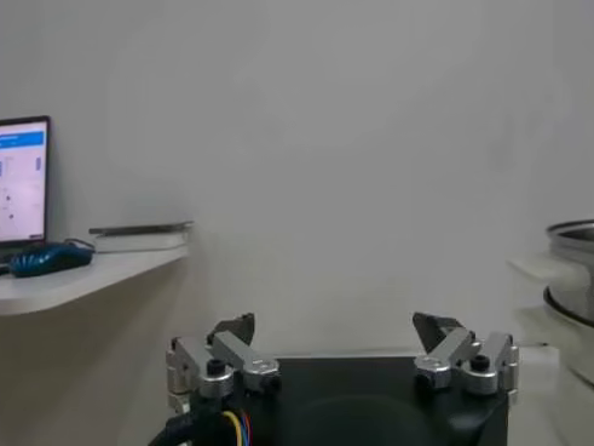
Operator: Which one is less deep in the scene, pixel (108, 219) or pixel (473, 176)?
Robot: Comparing pixel (108, 219) with pixel (473, 176), the nearer to the camera is pixel (473, 176).
